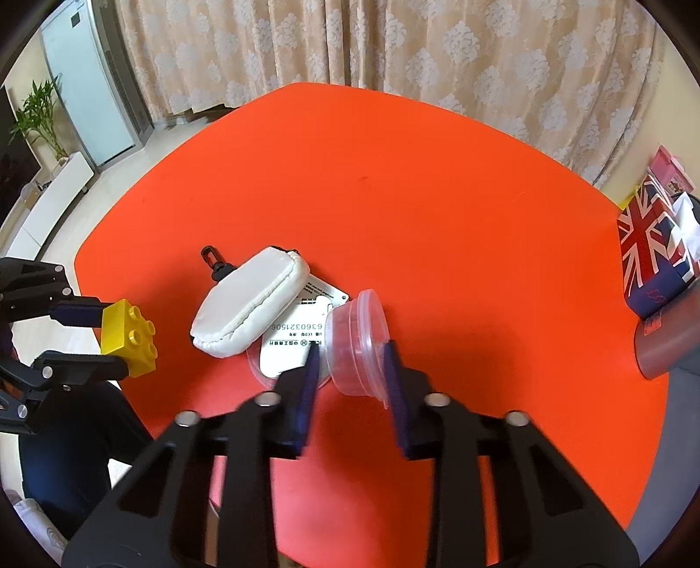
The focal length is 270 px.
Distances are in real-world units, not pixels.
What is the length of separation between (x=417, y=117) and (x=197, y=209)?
0.314m

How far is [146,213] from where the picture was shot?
0.809 ft

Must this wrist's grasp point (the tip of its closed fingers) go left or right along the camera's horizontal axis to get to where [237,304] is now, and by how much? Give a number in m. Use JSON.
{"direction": "left", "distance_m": 0.062}

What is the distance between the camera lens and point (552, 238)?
0.215 metres

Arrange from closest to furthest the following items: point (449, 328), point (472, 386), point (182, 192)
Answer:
1. point (472, 386)
2. point (449, 328)
3. point (182, 192)

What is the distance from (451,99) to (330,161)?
911 mm

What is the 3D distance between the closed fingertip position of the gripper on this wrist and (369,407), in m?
0.046

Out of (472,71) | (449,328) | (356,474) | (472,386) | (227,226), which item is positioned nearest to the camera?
(356,474)

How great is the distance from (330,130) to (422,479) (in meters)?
0.367

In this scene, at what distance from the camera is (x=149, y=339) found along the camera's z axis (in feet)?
0.389

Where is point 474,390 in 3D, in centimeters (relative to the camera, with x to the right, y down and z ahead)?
(8.1, 7.0, 15.2)

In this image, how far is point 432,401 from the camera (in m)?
0.077

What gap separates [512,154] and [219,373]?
1.345 ft

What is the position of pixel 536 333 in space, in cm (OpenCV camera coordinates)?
(14.4, 3.9, 16.9)

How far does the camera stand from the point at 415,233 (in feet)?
0.709

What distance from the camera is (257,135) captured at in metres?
0.311

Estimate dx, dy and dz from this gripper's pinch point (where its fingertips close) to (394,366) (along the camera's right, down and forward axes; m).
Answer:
(0.016, -0.004, -0.030)

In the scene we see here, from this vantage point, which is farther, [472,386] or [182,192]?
[182,192]

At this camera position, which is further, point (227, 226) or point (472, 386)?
point (227, 226)

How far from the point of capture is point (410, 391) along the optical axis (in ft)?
0.281

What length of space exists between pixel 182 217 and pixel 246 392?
19.5 centimetres

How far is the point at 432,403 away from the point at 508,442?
0.092ft

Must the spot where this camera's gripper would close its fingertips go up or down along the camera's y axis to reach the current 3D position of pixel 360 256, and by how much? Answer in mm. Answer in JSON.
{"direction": "up", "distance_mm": 57}

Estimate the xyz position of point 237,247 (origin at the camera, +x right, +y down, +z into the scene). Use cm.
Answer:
(-9.5, -3.0, 21.3)

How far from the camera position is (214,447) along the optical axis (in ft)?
0.211

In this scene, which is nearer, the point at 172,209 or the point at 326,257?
the point at 326,257

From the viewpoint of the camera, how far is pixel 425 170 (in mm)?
260
